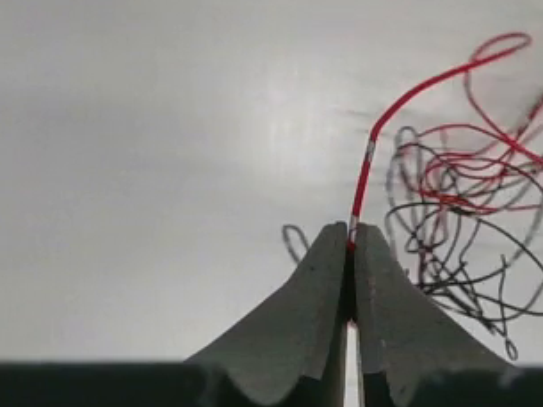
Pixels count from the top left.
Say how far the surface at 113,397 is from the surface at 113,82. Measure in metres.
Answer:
Around 0.304 metres
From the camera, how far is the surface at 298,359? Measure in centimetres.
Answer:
Around 7.8 centimetres
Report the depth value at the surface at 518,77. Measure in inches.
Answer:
Around 13.4 inches
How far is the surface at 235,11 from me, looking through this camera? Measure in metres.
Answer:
Around 0.322 metres
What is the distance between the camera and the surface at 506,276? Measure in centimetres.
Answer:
Around 35.8 centimetres
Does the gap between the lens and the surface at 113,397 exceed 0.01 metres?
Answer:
Yes
